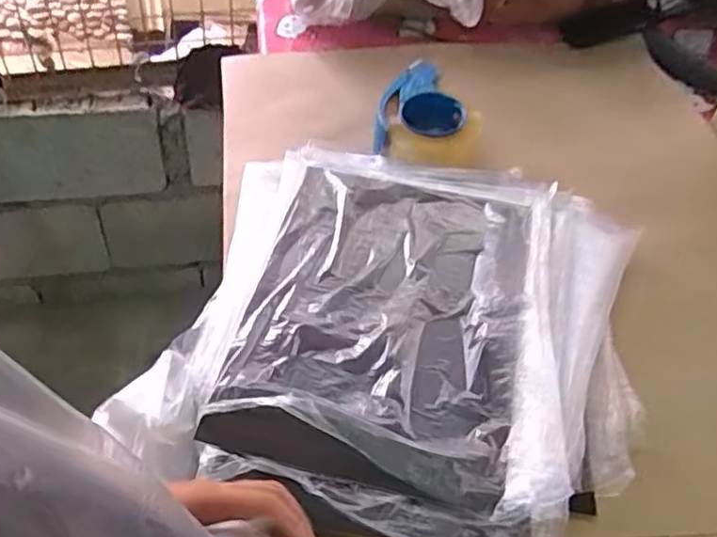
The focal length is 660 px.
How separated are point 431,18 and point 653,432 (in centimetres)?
70.4

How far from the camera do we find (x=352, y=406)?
560mm

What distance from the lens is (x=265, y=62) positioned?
3.256 feet

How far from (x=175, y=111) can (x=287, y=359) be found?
876 mm

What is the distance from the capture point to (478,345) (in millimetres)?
612

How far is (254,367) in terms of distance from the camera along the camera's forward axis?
577 millimetres

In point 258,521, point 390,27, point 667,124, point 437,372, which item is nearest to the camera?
point 258,521

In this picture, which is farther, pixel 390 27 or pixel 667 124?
pixel 390 27

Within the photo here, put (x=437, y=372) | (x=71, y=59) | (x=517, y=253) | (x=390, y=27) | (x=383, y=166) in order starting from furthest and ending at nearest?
1. (x=71, y=59)
2. (x=390, y=27)
3. (x=383, y=166)
4. (x=517, y=253)
5. (x=437, y=372)

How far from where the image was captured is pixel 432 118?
848 millimetres

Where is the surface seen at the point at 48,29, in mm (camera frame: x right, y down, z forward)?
(-568, -432, 1196)

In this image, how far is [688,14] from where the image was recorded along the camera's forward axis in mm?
1103

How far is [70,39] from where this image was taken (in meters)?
1.214

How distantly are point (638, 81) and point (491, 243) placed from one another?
44.1 centimetres

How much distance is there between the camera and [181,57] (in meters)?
1.277

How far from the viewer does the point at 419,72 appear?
0.893 metres

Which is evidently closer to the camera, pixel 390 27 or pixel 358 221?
pixel 358 221

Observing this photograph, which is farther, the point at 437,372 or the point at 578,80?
the point at 578,80

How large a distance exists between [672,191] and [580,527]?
454mm

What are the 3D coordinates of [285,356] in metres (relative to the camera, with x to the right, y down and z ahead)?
(-0.068, 0.081, 0.591)

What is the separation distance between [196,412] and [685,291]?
531mm

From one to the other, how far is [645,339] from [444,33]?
572 mm

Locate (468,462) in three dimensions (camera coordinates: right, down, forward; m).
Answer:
(0.085, 0.155, 0.525)
